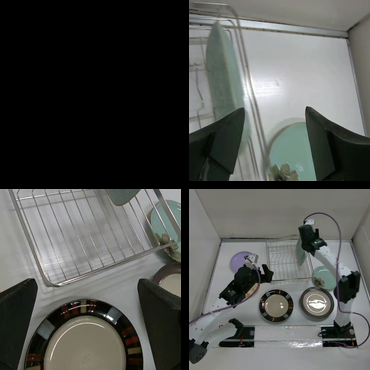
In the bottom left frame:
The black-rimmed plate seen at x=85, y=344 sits 257 millimeters from the gripper's fingertips.
